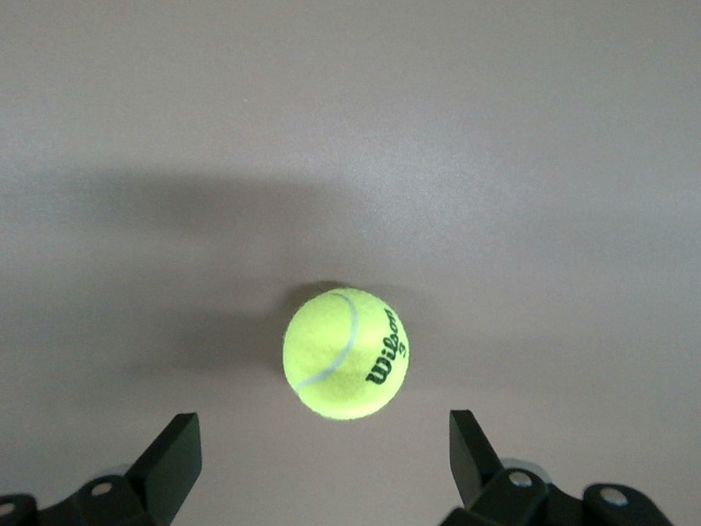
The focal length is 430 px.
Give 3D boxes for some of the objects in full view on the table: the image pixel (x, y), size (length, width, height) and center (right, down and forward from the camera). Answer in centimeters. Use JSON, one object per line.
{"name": "yellow tennis ball", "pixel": [345, 352], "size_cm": [6.3, 6.1, 5.7], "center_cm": [-0.4, 4.4, 23.2]}

